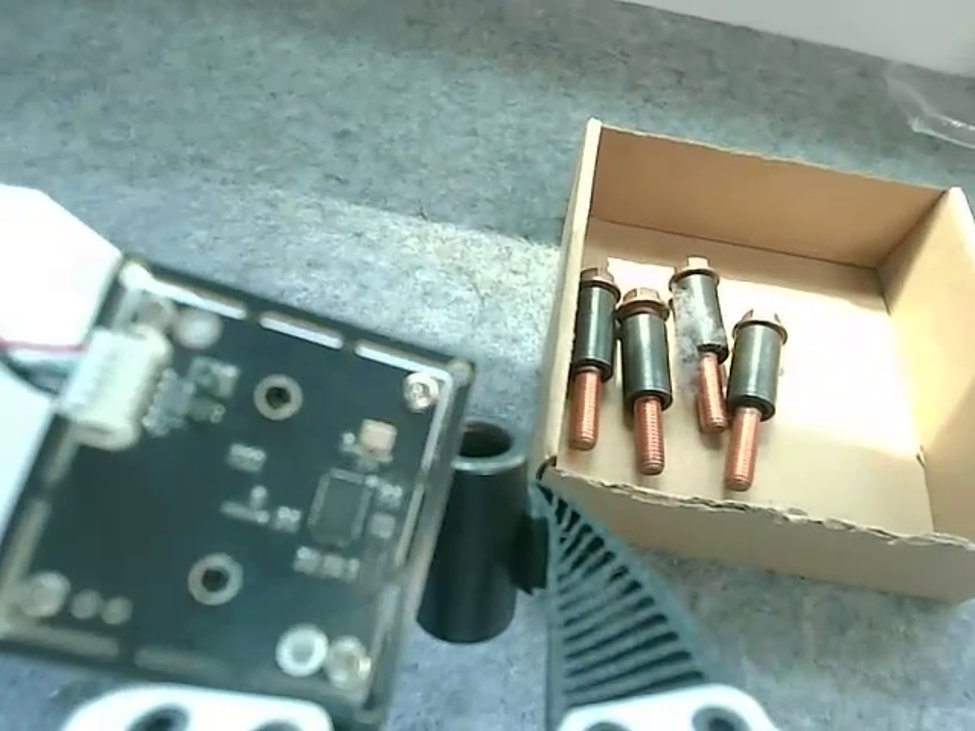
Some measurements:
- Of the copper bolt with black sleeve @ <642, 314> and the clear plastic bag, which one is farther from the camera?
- the clear plastic bag
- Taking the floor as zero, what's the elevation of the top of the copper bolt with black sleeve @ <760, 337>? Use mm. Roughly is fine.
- 20 millimeters
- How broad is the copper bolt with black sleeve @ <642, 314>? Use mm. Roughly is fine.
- 17 millimeters
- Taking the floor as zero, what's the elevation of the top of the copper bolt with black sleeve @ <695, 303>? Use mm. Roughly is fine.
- 20 millimeters
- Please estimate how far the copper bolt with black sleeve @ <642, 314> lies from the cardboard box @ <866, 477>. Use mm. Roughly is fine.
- 101 millimeters
